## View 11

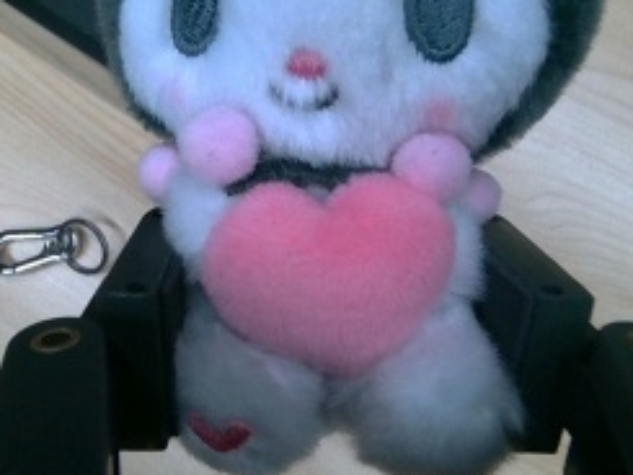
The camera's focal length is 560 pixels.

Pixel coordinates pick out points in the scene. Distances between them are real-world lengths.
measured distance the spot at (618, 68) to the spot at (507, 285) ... 9 in
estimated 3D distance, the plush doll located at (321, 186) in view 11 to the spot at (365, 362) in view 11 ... 1 in
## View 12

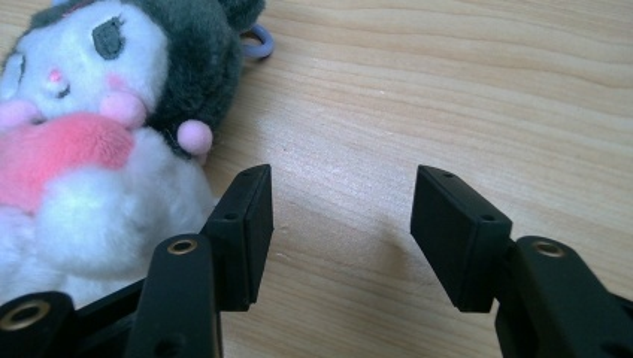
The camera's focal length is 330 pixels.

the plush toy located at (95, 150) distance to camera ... 3 in
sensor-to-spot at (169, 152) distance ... 3 in
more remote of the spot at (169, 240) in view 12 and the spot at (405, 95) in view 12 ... the spot at (405, 95) in view 12
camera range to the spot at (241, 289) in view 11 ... 3 in
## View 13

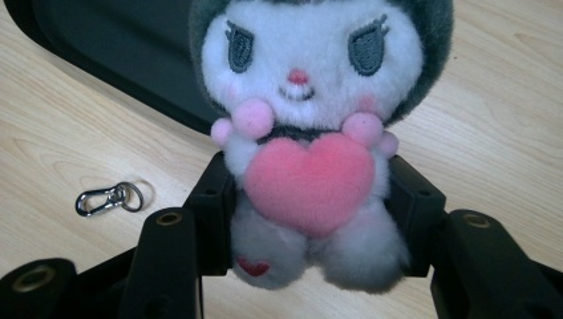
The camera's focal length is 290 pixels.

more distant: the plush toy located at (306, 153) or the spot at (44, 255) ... the spot at (44, 255)
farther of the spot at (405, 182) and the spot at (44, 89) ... the spot at (44, 89)
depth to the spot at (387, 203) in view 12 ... 5 in
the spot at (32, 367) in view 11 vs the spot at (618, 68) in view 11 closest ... the spot at (32, 367) in view 11
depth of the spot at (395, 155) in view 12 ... 5 in
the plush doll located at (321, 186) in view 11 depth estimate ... 3 in
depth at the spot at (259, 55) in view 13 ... 3 in
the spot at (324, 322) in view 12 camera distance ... 4 in
